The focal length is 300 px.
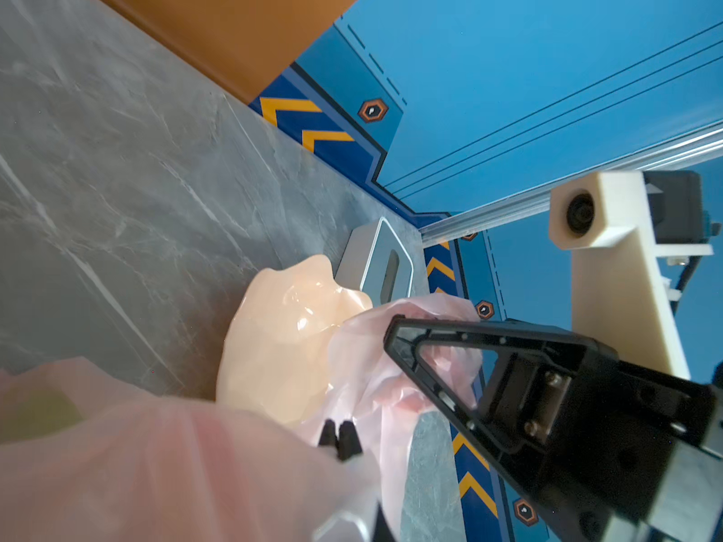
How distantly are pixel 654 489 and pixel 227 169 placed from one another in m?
0.397

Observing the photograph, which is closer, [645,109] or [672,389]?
[672,389]

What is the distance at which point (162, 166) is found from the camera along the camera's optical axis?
28.4cm

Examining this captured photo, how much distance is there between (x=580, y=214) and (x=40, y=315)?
0.324m

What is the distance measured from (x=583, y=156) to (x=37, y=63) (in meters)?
0.802

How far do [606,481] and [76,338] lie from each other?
0.304 metres

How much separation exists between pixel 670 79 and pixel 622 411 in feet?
1.908

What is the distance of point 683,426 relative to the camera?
0.362ft

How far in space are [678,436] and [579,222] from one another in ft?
0.272

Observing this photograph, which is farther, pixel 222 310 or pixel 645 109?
pixel 645 109

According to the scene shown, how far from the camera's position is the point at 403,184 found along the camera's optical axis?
0.669m

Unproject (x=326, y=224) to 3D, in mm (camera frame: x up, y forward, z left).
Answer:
(71, 490, 60)

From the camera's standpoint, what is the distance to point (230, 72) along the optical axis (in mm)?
382

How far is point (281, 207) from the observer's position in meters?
0.412

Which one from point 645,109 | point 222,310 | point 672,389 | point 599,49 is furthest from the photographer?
point 645,109

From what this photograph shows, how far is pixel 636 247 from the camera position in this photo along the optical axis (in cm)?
13.7

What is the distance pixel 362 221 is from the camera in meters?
0.588

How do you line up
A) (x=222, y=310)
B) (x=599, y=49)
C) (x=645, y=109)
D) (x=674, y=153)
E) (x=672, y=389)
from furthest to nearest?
(x=674, y=153) > (x=645, y=109) > (x=599, y=49) > (x=222, y=310) > (x=672, y=389)

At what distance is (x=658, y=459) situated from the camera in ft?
0.356

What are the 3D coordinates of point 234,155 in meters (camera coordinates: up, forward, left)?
(0.134, 0.362, 0.158)

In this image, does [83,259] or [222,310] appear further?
[222,310]

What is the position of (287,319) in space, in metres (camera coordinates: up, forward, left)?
(-0.052, 0.347, 0.087)

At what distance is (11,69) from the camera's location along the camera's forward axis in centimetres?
20.3
